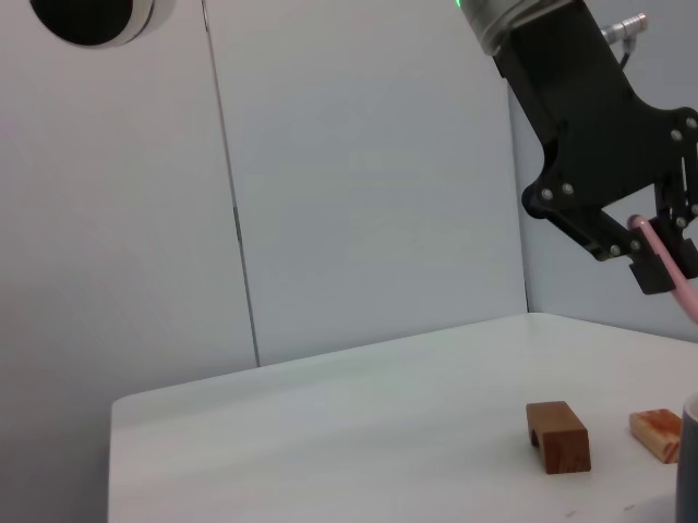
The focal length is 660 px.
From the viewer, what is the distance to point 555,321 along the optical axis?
89.1 cm

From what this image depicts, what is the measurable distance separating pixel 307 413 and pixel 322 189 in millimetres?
338

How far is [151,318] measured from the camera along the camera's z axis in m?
0.813

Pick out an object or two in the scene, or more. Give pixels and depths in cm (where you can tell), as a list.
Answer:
- pink spoon [677, 275]
- darker block [560, 436]: 43.7 cm
- orange-brown block [654, 433]: 45.5 cm

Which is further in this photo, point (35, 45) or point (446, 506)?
point (35, 45)

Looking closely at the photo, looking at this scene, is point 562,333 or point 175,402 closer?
point 175,402

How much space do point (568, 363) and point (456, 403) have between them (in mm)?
158

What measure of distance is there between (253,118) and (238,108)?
2.2cm

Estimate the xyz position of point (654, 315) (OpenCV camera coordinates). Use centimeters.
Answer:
(34.1, 6.0, 76.1)

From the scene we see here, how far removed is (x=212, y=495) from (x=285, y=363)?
370mm

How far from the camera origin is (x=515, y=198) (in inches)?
37.28

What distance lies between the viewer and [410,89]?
894mm

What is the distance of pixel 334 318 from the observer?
880 millimetres

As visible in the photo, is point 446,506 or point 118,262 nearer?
point 446,506

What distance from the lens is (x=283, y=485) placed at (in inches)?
18.66

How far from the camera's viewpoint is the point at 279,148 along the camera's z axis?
2.782ft

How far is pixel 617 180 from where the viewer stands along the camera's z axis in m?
0.339

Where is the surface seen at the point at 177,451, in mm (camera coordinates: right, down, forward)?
(-153, 161, 568)
